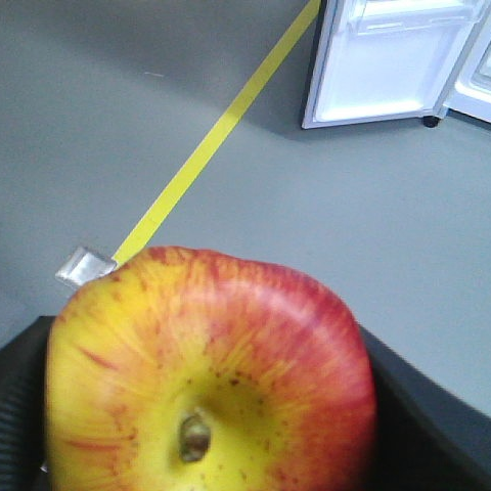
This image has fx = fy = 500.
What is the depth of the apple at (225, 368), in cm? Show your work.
Physical size ≈ 6.2 cm
Edge pixels: (47, 368), (370, 368)
Size in the image = 370 - 47 = 323 px
Depth = focal length * physical size / size in the image = 500 * 6.2 / 323 = 9.6 cm
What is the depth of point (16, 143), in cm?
150.2
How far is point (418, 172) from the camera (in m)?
1.395
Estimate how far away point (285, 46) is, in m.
1.687
